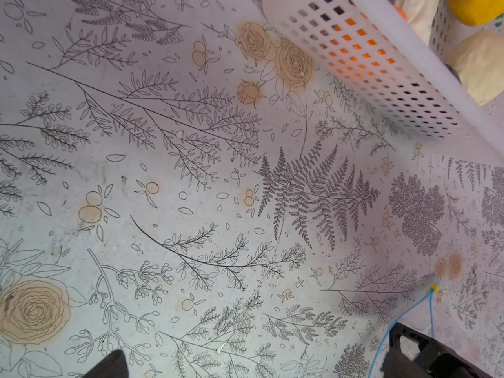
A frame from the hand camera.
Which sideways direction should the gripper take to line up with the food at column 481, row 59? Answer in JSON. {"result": "right"}
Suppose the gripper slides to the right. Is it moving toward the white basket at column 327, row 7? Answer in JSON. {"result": true}
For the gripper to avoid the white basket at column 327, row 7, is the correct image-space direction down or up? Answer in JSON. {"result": "down"}
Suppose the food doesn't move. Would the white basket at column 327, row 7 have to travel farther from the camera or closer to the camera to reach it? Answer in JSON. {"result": "farther"}
